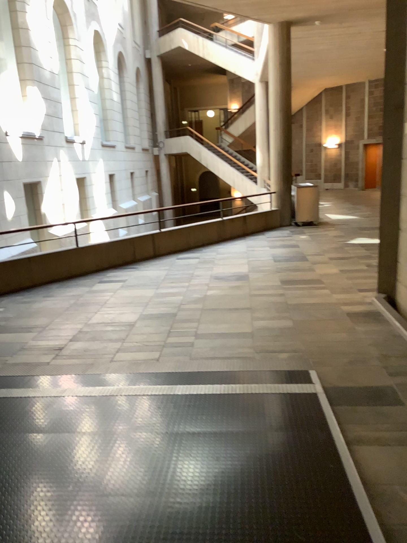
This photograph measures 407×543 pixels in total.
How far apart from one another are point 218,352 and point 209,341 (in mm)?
304

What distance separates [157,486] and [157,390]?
1.17 m

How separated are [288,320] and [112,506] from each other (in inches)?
122

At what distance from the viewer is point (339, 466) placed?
2.46 m

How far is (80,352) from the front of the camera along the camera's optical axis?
4.42 metres

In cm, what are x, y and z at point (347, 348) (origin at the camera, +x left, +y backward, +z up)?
(-134, -414, -76)

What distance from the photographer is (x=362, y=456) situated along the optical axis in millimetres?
2680

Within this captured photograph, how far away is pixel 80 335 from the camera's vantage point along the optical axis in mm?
4883

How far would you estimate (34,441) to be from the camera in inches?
114

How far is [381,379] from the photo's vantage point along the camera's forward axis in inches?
140

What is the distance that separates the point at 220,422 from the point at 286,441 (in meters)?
0.47

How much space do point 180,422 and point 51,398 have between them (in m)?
1.14

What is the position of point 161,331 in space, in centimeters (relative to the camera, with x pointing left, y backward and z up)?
(45, -492, -72)

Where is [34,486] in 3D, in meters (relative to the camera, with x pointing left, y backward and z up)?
(0.91, -2.42, -1.19)

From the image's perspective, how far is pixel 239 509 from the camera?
2.18 meters

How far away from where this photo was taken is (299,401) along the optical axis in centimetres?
322

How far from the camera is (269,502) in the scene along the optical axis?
87.0 inches
